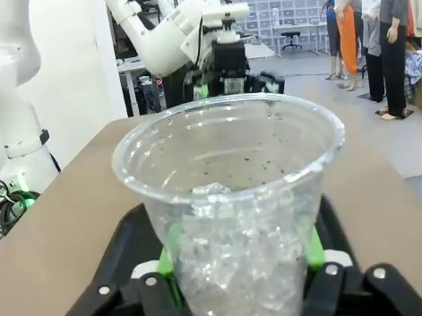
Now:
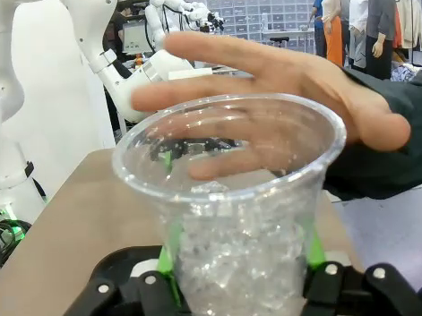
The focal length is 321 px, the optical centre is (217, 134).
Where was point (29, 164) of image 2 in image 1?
[44, 131]
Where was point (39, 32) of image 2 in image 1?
[53, 18]
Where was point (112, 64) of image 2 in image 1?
[137, 14]
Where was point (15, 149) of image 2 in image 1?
[30, 114]
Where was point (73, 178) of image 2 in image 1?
[92, 143]
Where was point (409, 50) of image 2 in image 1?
[421, 39]
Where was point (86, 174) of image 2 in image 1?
[107, 139]
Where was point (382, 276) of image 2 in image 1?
on the gripper
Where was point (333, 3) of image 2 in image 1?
out of view
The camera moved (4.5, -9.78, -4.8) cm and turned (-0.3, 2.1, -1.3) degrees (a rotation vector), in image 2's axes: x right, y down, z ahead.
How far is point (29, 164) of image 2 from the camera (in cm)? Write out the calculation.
Same point in image 1: (44, 131)
Lens distortion: too large to triangulate
Depth by eye ~ 73.8 cm
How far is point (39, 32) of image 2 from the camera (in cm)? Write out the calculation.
Same point in image 1: (53, 18)
Lens distortion: too large to triangulate
Depth by eye ~ 151.1 cm
